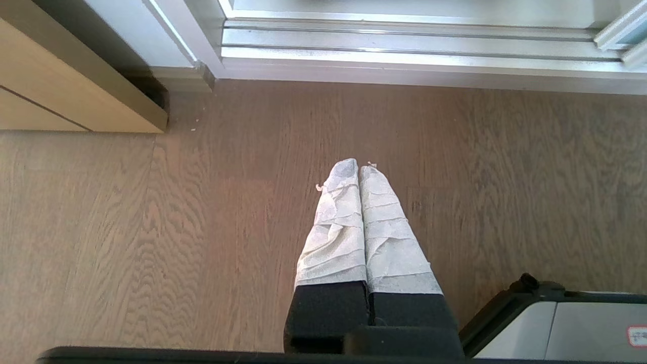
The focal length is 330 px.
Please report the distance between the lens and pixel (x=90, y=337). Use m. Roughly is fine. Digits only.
0.64

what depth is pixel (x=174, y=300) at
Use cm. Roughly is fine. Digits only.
65

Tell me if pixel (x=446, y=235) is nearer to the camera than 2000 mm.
yep

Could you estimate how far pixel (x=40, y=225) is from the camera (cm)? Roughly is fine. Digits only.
68

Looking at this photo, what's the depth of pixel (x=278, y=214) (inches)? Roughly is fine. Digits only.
27

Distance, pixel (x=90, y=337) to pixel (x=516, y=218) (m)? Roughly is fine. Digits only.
0.88

